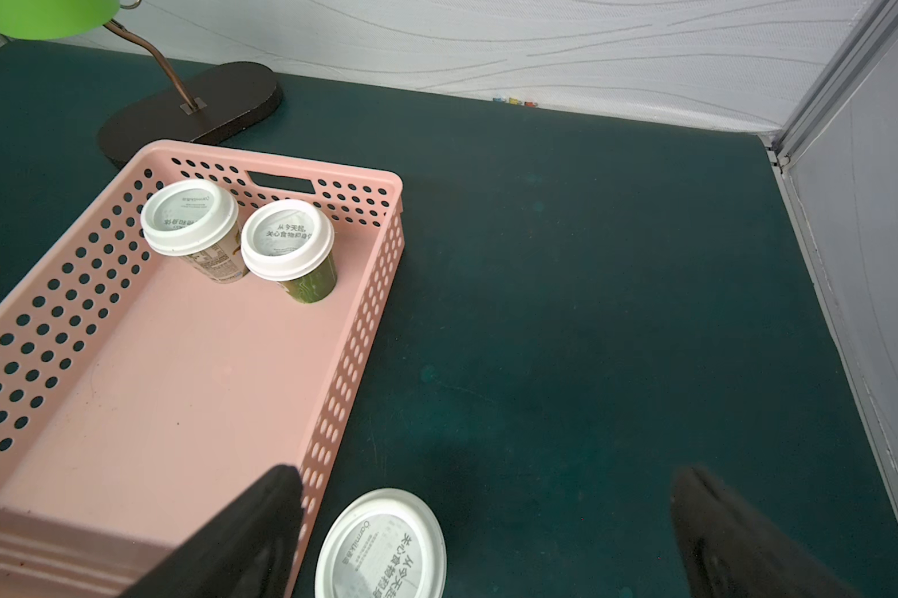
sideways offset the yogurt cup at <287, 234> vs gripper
6.7 inches left

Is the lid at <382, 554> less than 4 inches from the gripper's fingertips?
Nope

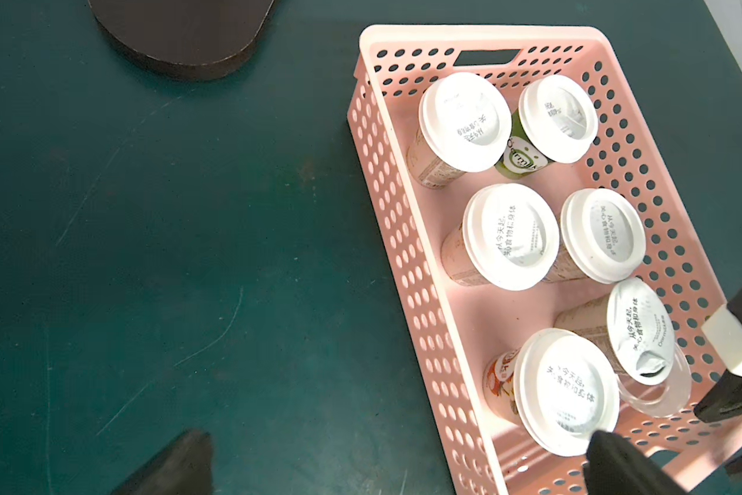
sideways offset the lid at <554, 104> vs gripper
5.0 inches right

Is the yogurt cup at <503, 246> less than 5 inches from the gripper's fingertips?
Nope

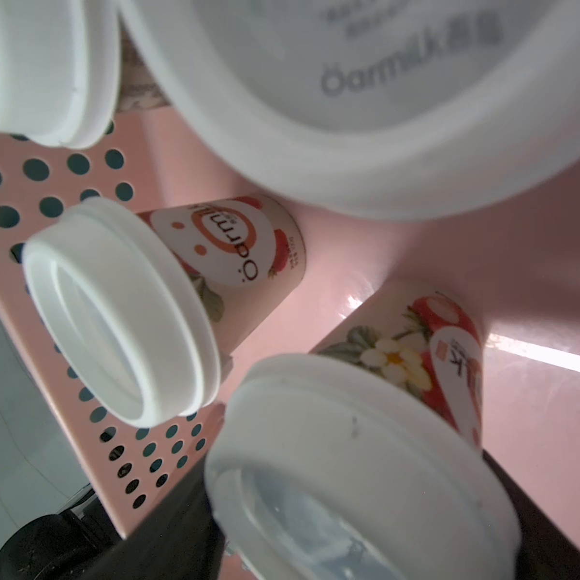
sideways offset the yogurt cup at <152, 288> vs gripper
2.0 inches left

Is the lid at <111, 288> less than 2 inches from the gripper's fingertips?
Nope

